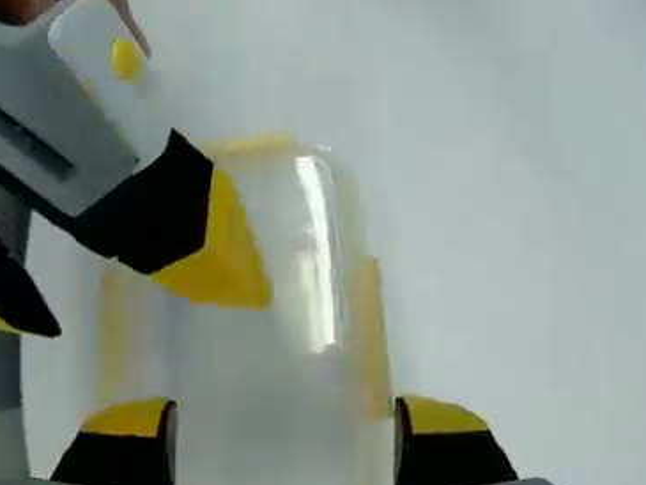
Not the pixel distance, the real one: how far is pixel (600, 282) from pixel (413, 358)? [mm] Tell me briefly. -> Around 148 millimetres.
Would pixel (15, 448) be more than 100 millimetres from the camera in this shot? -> yes
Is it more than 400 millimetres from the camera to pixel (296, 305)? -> no
